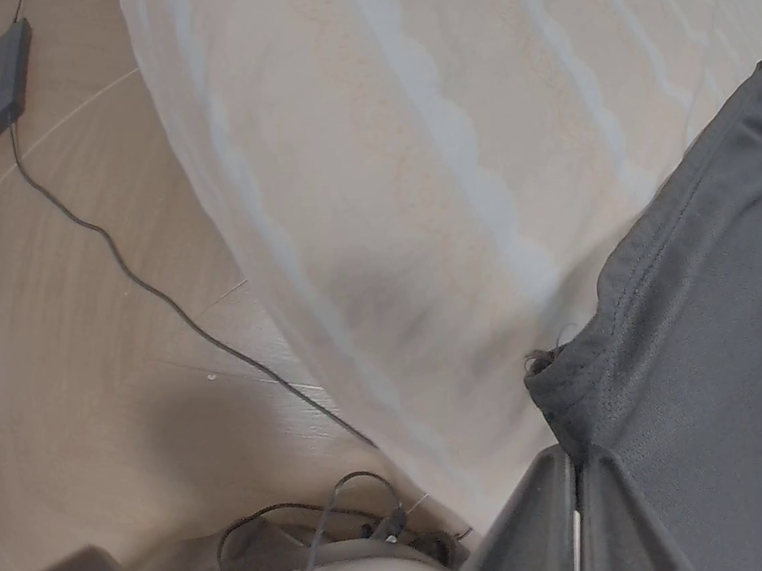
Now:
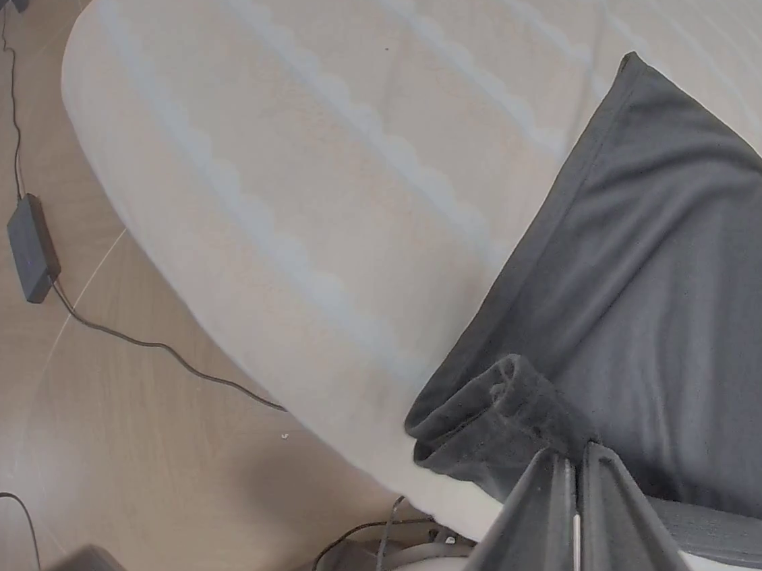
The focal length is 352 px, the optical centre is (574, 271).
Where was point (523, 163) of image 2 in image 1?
[657, 103]
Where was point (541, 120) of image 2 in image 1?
[671, 75]
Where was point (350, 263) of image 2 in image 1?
[484, 109]
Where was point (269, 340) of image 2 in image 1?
[333, 163]
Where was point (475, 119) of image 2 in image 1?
[622, 44]
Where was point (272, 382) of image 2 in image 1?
[303, 232]
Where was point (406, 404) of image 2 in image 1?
[509, 310]
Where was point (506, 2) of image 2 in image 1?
out of view
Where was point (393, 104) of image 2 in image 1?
out of view
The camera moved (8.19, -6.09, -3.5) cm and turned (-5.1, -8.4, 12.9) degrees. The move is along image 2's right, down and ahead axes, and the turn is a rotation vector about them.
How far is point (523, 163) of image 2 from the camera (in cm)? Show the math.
Match in image 1: (657, 103)
Lens distortion: too large to triangulate
Estimated depth ≈ 21.1 cm
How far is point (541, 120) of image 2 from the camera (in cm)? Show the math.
Match in image 1: (671, 75)
Lens distortion: too large to triangulate
Estimated depth ≈ 22.2 cm
